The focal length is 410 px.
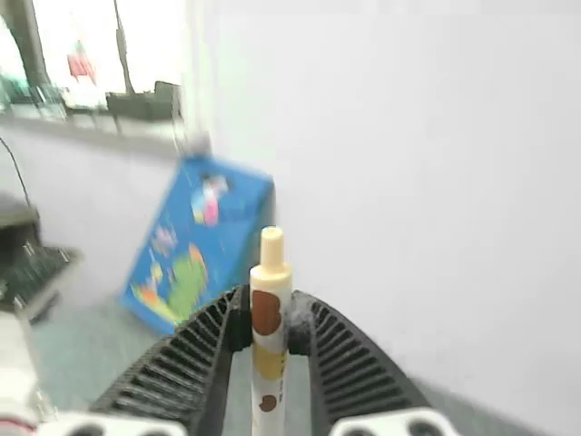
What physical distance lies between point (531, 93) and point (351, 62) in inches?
7.83

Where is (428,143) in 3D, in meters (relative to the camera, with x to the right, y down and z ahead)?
(0.147, -0.086, 0.468)

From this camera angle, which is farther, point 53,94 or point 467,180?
point 53,94

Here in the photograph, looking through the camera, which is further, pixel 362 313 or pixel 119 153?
pixel 119 153

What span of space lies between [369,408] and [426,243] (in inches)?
17.48

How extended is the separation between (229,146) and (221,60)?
12.6 centimetres

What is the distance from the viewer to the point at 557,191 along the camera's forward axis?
409 millimetres

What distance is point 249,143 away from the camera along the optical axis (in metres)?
0.617

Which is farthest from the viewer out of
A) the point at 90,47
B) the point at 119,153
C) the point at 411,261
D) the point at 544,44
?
the point at 90,47

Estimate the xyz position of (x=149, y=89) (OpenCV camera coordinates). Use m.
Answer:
(-0.269, -0.232, 0.740)

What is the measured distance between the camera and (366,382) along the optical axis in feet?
0.287

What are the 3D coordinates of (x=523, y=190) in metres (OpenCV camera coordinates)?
(0.233, -0.029, 0.426)

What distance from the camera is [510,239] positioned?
1.464ft

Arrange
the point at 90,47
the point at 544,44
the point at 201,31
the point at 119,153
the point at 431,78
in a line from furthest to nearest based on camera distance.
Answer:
1. the point at 90,47
2. the point at 119,153
3. the point at 201,31
4. the point at 431,78
5. the point at 544,44

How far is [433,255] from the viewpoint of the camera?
0.500m

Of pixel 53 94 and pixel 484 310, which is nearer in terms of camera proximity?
pixel 484 310

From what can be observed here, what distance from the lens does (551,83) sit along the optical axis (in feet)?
1.275

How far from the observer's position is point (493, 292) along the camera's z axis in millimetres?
471

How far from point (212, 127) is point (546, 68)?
456 mm

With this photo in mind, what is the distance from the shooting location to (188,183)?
65.4 cm

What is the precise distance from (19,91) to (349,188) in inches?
41.97

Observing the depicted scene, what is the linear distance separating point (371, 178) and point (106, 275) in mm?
683

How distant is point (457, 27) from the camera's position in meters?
0.420
